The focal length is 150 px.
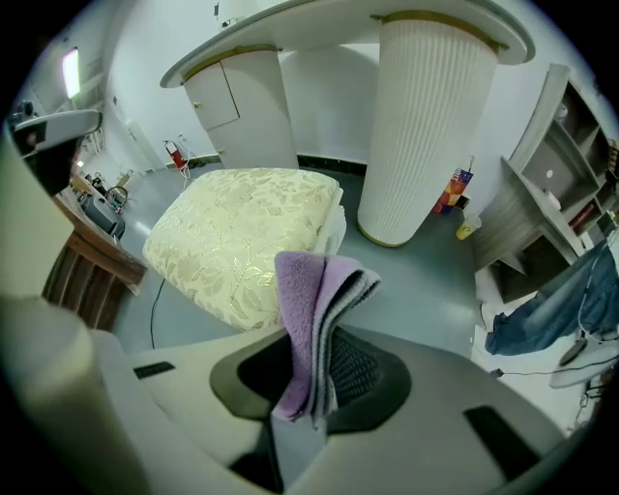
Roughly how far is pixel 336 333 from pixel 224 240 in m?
0.151

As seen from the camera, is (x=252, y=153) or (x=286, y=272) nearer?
(x=286, y=272)

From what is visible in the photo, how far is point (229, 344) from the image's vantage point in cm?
6.5

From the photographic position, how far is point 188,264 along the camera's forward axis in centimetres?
14.8

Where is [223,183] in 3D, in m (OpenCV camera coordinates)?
(-0.157, -0.122, 0.226)

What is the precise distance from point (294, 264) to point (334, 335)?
51mm

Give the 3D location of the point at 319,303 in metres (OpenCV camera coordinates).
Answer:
(0.005, 0.031, 0.085)

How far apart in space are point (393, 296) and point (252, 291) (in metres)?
0.546

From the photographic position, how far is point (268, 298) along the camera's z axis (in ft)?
0.409

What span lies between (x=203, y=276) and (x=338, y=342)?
0.151 meters

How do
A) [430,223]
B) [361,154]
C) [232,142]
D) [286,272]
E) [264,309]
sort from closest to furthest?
[286,272]
[264,309]
[232,142]
[430,223]
[361,154]

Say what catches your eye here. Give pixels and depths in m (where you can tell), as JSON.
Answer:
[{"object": "white ribbed column", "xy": [426, 127]}, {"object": "cloth", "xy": [309, 290], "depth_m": 0.085}, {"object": "seat", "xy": [242, 227], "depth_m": 0.163}]

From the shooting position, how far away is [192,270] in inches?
5.67

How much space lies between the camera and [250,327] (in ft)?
0.390

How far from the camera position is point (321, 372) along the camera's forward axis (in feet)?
0.259

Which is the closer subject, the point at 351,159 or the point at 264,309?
the point at 264,309

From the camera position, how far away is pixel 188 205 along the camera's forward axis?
0.691ft

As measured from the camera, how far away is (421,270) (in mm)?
539
